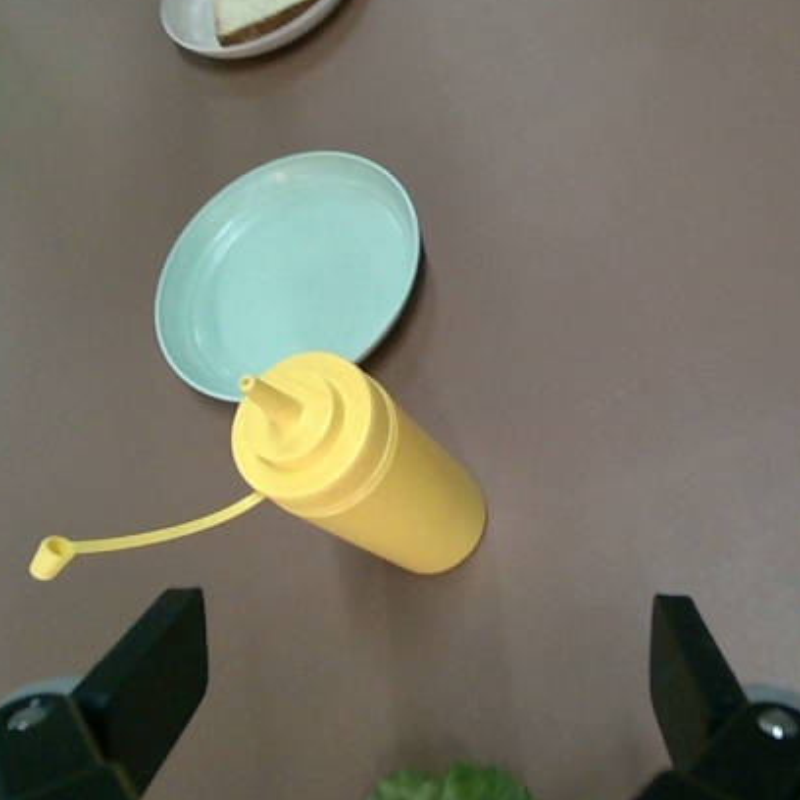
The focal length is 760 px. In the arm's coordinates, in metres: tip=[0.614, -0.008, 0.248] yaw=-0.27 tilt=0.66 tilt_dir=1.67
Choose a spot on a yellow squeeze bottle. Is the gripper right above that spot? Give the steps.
Yellow squeeze bottle: at (326, 444)
Where the gripper would land: (596, 680)
Offset right in the image ≈ -0.072 m
Offset up in the image ≈ 0.074 m
Image right, in the arm's axes = (cos(yaw), sin(yaw)) = (cos(-0.27), sin(-0.27)) = (0.964, -0.267)
Image up, in the arm's axes = (-sin(yaw), cos(yaw)) = (0.267, 0.964)
Move = offset right * image right + offset up * image up = -0.072 * (0.964, -0.267) + 0.074 * (0.267, 0.964) = (-0.050, 0.091) m
Goal = tip + move = (0.614, -0.008) + (-0.050, 0.091) = (0.564, 0.083) m
Distance to move = sqrt((-0.050)^2 + 0.091^2) = 0.104 m
Lined up (within 0.02 m)? 0.104 >= 0.02, so no
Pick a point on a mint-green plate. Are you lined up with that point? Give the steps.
Mint-green plate: at (295, 261)
Where the gripper would land: (596, 680)
Offset right in the image ≈ -0.193 m
Offset up in the image ≈ 0.280 m
Image right, in the arm's axes = (cos(yaw), sin(yaw)) = (cos(-0.27), sin(-0.27)) = (0.964, -0.267)
Image up, in the arm's axes = (-sin(yaw), cos(yaw)) = (0.267, 0.964)
Move = offset right * image right + offset up * image up = -0.193 * (0.964, -0.267) + 0.280 * (0.267, 0.964) = (-0.111, 0.321) m
Goal = tip + move = (0.614, -0.008) + (-0.111, 0.321) = (0.503, 0.313) m
Distance to move = sqrt((-0.111)^2 + 0.321^2) = 0.340 m
Lined up (within 0.02 m)? 0.340 >= 0.02, so no
